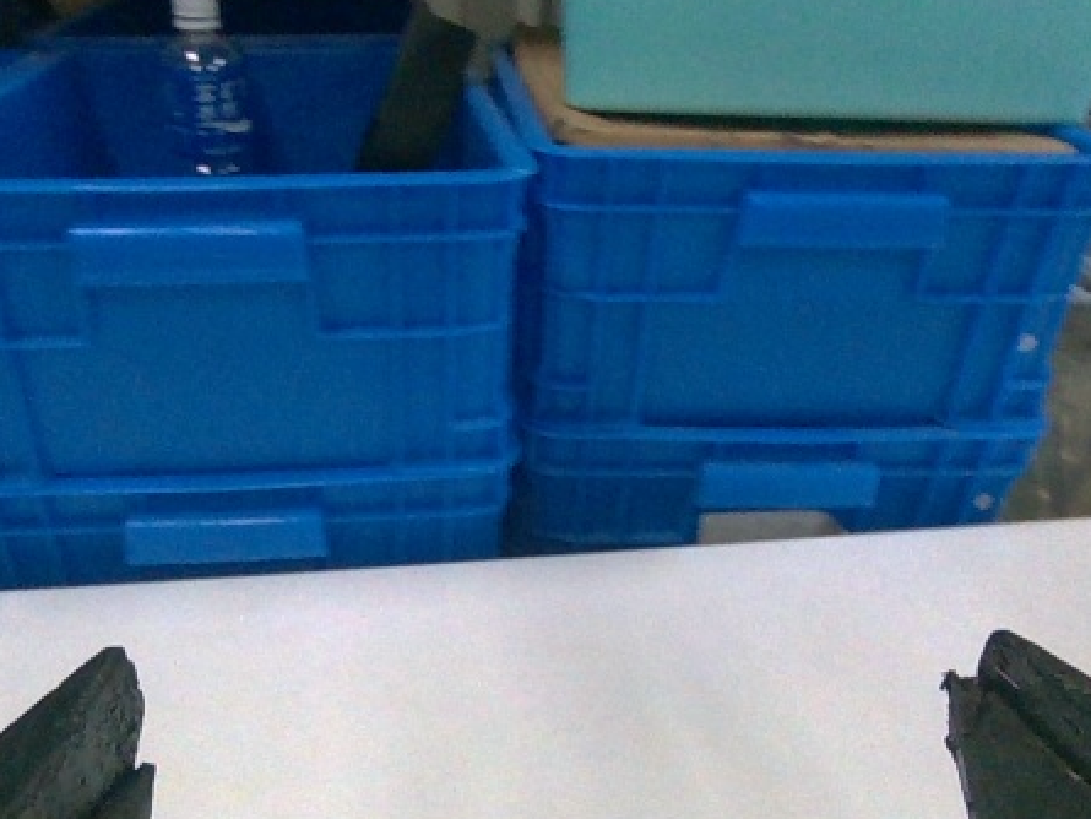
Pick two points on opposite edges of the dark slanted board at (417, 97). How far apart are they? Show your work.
Actual size ≈ 4.5 cm
Edges: (387, 86), (456, 111)
Size in pixels = √((456 - 387)² + (111 - 86)²) = 73 px
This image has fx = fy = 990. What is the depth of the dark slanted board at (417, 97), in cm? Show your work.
Distance = focal length · actual size / size in pixels = 990 · 4.5 / 73 = 61.0 cm
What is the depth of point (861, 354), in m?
0.551
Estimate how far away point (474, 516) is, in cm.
54.3
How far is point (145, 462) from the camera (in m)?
0.506
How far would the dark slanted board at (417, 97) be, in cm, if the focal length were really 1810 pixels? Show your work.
Distance = focal length · actual size / size in pixels = 1810 · 4.5 / 73 = 111.6 cm
